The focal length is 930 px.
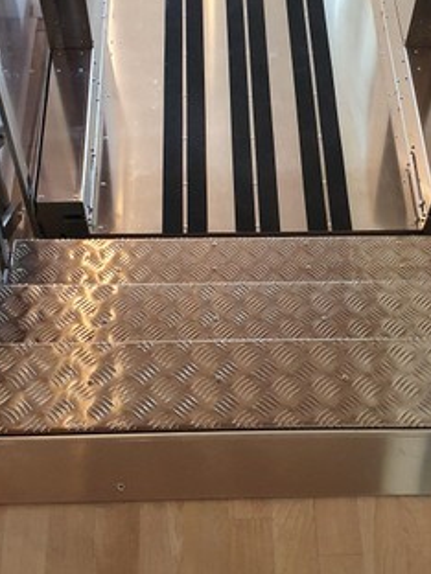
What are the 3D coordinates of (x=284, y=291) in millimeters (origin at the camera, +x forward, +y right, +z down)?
(2832, 212, 13)

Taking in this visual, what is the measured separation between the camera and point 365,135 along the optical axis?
3.87 m

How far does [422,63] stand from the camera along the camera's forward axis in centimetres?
388

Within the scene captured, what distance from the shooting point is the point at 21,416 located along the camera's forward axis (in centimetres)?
227

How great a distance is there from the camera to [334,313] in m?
2.76

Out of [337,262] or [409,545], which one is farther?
[337,262]

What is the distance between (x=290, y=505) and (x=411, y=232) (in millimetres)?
1655

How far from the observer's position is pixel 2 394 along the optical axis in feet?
7.56

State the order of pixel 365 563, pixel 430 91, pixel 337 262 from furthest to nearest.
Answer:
pixel 430 91, pixel 337 262, pixel 365 563

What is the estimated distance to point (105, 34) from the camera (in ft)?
13.7

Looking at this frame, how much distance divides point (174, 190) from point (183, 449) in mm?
1682

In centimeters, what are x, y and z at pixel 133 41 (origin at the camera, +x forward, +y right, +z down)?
(416, -37, -111)

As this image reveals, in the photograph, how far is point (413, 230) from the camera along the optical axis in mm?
3571

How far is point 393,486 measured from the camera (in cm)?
221

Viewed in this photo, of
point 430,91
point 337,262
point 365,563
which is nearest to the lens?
point 365,563

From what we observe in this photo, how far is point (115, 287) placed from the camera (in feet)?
9.30

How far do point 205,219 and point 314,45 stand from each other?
44.1 inches

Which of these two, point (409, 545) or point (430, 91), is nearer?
point (409, 545)

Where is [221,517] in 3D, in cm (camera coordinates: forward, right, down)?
(219, 2, 54)

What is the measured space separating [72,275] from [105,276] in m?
0.11

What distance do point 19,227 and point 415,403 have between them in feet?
5.35

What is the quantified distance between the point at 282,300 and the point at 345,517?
0.80 metres

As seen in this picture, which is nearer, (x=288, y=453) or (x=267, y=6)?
(x=288, y=453)
